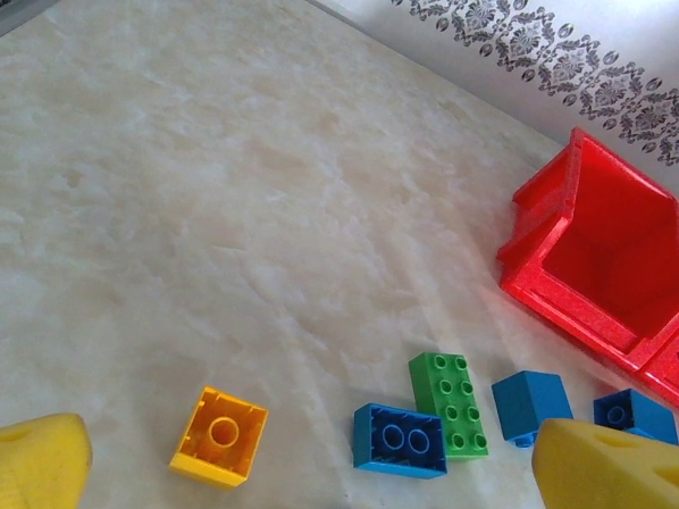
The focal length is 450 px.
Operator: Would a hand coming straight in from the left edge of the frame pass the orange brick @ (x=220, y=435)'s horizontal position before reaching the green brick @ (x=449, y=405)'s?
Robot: Yes.
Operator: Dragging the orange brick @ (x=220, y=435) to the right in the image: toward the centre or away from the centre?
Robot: Toward the centre.
